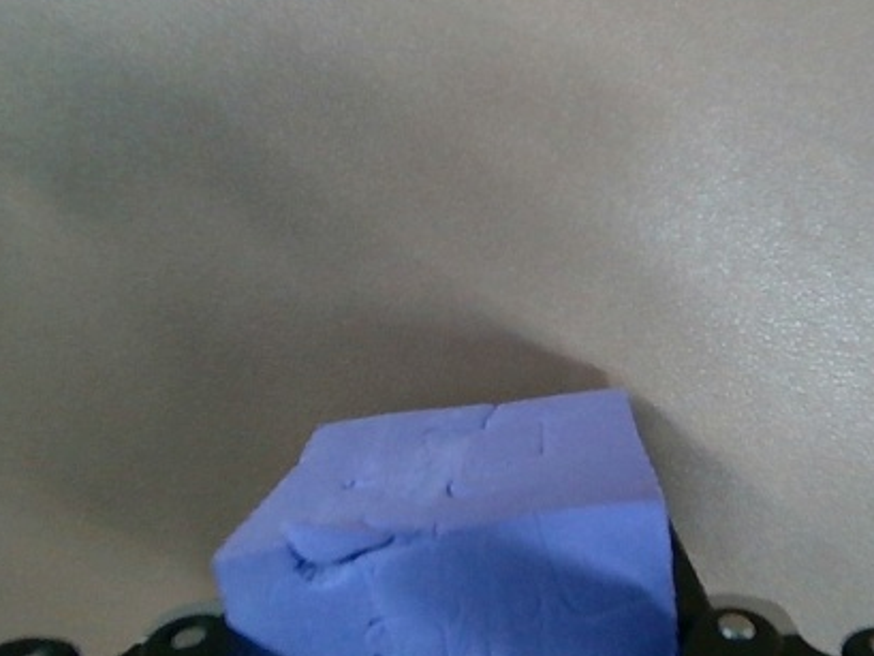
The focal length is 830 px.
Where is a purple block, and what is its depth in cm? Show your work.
Pixel: (451, 584)
Opposite edges: (228, 614), (670, 565)
Apparent span = sqrt((670 - 228)^2 + (614 - 565)^2) = 445 px
Physical span ≈ 6.1 cm
Depth = focal length * physical span / apparent span = 830 * 6.1 / 445 = 11.4 cm
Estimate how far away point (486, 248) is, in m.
0.173
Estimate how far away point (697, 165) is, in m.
0.171
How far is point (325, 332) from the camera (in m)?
0.174
